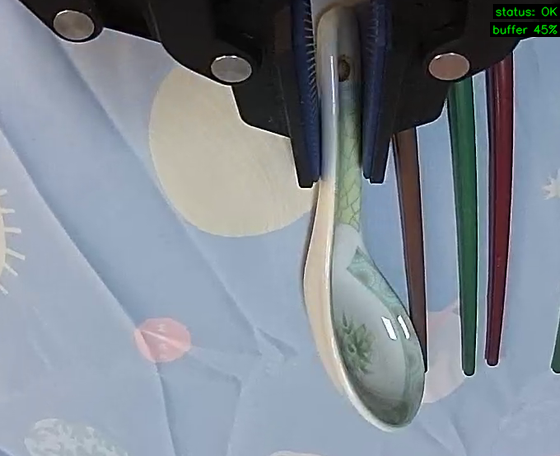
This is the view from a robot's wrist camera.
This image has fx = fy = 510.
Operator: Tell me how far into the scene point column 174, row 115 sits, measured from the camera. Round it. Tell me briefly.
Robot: That's 5 inches.
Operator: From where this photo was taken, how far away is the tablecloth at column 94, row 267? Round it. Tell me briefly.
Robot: 6 inches or so.
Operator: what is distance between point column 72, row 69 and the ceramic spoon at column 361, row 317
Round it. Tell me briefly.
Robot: They're about 4 inches apart.
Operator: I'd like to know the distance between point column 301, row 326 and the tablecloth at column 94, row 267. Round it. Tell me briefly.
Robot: I'd say 3 inches.
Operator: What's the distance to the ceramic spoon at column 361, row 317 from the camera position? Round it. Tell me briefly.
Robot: Close to 6 inches.
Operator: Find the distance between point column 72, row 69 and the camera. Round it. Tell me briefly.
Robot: 5 inches or so.
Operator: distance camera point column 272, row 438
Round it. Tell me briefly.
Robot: Approximately 7 inches.
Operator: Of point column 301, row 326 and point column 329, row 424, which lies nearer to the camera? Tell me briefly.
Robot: Point column 301, row 326, it seems.
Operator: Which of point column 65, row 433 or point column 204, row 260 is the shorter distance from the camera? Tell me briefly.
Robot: Looks like point column 204, row 260.
